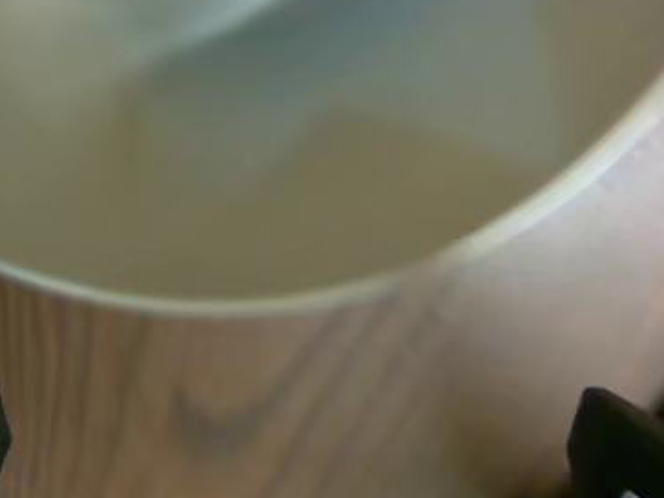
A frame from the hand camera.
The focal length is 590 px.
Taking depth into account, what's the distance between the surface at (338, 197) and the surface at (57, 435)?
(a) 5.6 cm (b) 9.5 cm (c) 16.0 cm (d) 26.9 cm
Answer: c
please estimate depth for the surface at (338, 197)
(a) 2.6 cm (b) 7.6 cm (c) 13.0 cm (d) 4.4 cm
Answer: c
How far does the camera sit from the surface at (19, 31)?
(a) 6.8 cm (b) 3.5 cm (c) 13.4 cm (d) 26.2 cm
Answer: c
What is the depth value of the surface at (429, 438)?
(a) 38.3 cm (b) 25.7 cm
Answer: b
